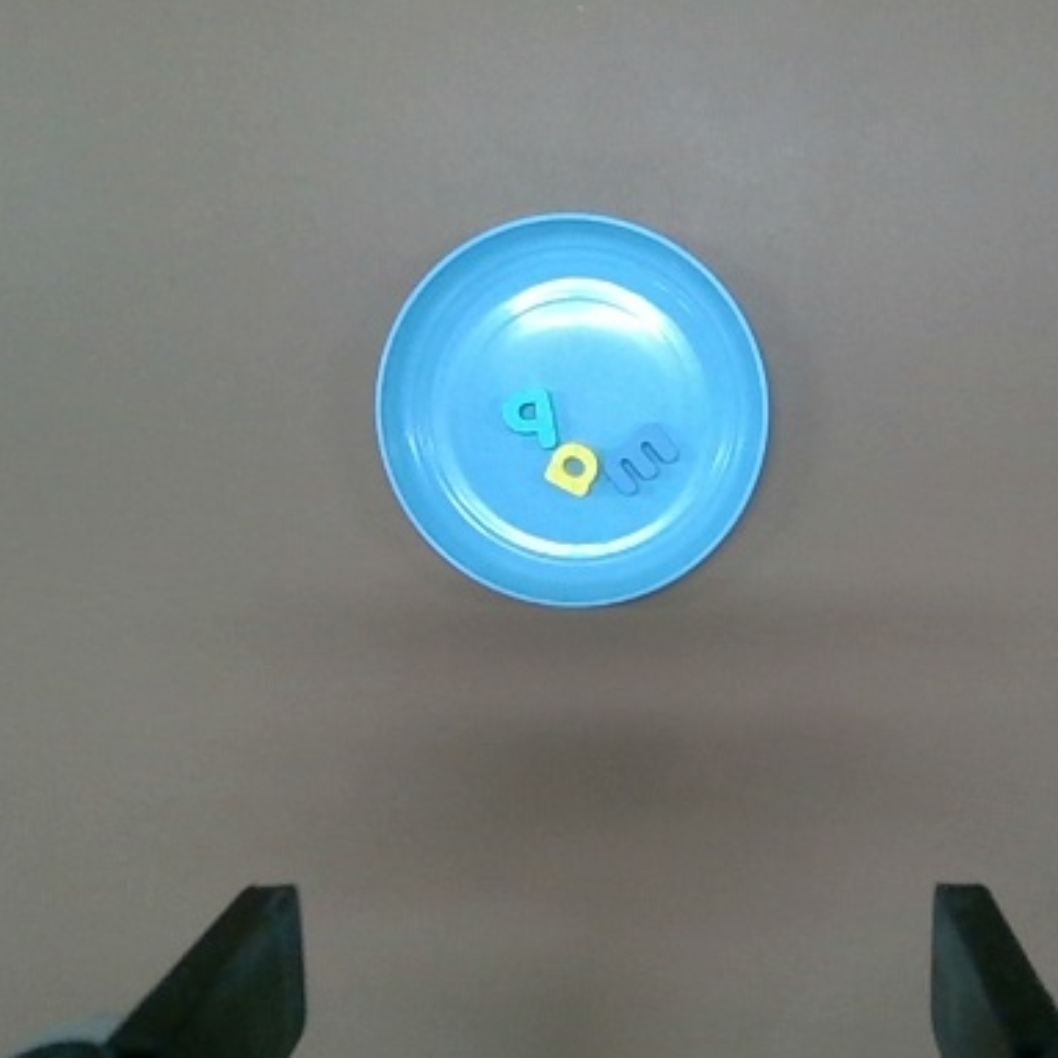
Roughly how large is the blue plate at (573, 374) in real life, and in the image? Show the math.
True span ≈ 19.8 cm
Opposite edges: (573, 214), (573, 606)
Span in the image = 606 - 214 = 392 px
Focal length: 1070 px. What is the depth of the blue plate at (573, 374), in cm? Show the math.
Distance = focal length · true span / span in the image = 1070 · 19.8 / 392 = 54.0 cm
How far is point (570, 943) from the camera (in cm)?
60.1
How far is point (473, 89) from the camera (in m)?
0.541
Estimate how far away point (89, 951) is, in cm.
60.0
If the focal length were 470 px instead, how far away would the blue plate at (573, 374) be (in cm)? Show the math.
Distance = focal length · true span / span in the image = 470 · 19.8 / 392 = 23.7 cm
